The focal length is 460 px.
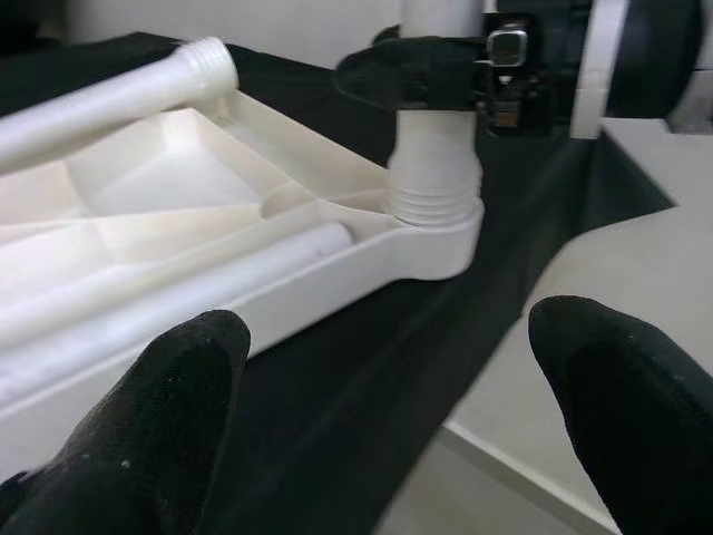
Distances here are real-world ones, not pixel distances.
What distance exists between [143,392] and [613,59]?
0.18 m

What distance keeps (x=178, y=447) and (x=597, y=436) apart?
0.07m

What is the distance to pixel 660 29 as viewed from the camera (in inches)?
5.99

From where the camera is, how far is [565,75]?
0.17 meters

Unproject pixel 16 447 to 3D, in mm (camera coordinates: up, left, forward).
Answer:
(-61, 117, 153)

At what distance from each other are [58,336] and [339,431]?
131 mm

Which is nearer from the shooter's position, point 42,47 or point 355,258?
point 355,258

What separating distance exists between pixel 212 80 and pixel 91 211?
0.15 metres

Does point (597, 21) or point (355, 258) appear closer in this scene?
point (597, 21)

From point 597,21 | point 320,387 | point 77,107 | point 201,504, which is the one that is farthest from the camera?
point 77,107

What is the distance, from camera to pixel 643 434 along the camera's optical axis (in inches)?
2.67

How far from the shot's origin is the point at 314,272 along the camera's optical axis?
225 millimetres

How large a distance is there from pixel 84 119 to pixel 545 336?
36.1 centimetres

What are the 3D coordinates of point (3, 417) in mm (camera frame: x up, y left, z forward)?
(-50, 121, 152)

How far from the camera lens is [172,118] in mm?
367

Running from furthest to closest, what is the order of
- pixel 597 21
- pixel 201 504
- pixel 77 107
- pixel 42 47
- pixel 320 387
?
1. pixel 42 47
2. pixel 77 107
3. pixel 320 387
4. pixel 597 21
5. pixel 201 504

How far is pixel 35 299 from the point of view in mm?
224

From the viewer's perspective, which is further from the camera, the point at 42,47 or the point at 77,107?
the point at 42,47

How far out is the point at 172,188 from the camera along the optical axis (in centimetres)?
33.7

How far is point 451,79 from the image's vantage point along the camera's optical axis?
7.34 inches

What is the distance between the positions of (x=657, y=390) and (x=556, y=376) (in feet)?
0.08

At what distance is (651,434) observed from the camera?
0.07m

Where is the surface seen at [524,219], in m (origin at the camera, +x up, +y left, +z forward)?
(0.038, -0.123, 0.337)
